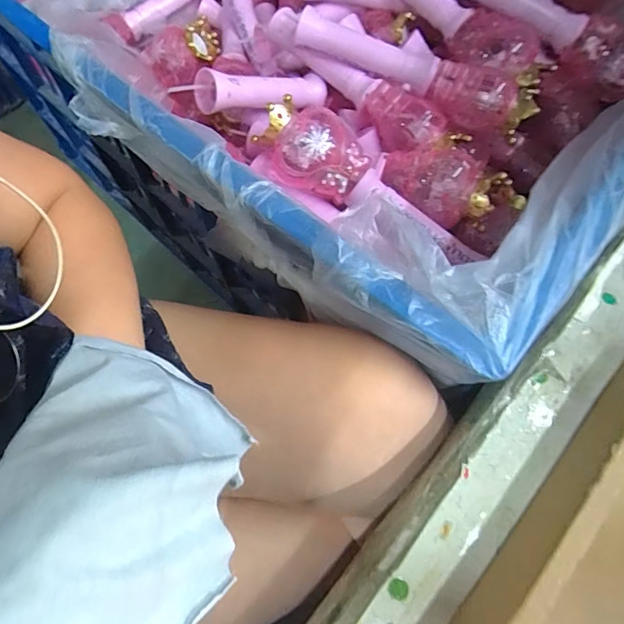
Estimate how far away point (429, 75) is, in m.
0.553
